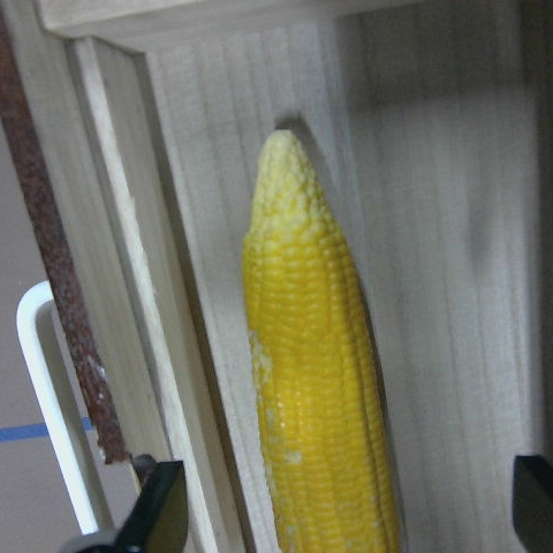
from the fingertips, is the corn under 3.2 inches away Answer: yes
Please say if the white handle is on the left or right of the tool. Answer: left
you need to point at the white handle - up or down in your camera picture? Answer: up
